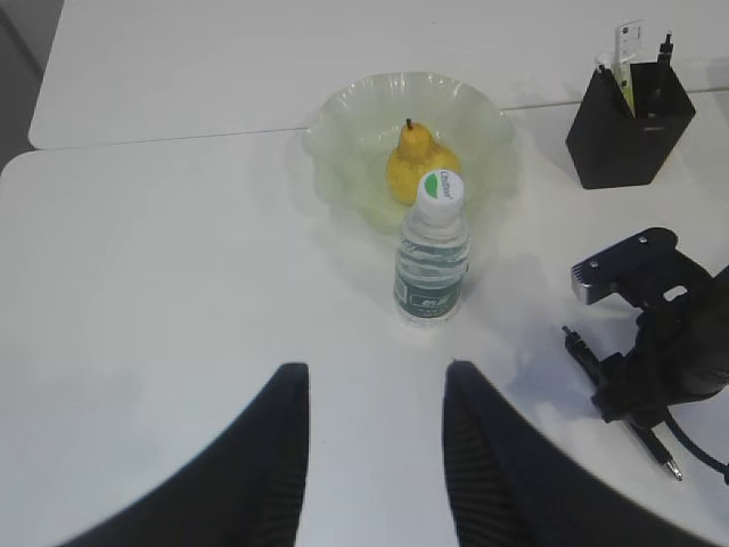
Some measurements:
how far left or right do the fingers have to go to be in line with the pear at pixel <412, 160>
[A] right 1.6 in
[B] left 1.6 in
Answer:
A
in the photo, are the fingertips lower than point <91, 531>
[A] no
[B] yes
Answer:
A
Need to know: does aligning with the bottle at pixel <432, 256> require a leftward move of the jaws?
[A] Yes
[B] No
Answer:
B
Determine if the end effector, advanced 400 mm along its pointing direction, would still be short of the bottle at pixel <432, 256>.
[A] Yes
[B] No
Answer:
B
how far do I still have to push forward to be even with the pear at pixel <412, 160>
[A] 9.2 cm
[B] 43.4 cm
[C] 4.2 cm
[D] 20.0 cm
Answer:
B
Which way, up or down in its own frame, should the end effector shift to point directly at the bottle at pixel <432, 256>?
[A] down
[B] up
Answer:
A
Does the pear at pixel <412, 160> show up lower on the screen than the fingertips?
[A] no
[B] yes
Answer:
A
